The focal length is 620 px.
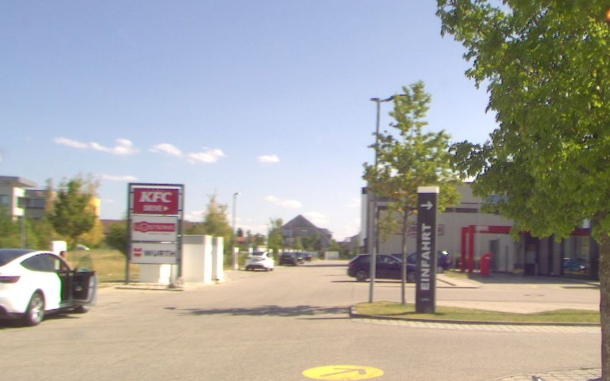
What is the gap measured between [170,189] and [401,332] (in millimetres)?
18310

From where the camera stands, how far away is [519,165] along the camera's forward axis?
4.90 meters

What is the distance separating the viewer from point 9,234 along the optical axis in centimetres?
7593

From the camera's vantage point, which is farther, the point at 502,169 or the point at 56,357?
the point at 56,357

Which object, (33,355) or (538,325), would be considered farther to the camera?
(538,325)

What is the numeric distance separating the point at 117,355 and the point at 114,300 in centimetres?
1215

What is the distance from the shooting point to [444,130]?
17.1 m

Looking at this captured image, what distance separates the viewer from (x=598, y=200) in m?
3.29

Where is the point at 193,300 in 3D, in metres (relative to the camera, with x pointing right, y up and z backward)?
(-3.66, -3.55, -21.31)

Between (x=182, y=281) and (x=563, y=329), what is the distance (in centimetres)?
1811

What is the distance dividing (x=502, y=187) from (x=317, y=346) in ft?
20.2

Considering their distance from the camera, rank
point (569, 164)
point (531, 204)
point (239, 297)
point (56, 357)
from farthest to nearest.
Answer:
point (239, 297) > point (56, 357) > point (531, 204) > point (569, 164)

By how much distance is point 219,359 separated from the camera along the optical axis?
365 inches

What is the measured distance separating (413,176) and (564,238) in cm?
1206

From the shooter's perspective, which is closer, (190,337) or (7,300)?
(190,337)

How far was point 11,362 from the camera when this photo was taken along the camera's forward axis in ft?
30.4

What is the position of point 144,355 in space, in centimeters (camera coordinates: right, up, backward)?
(-240, -242, -970)

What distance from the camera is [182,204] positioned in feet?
92.9

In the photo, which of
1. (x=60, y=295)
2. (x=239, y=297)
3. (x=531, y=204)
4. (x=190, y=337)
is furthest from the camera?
(x=239, y=297)

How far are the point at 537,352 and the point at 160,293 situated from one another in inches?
705

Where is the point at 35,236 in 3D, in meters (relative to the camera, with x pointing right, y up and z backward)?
(-32.99, -5.75, -82.17)

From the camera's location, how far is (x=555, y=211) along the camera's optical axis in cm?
418

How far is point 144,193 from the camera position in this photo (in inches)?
1128
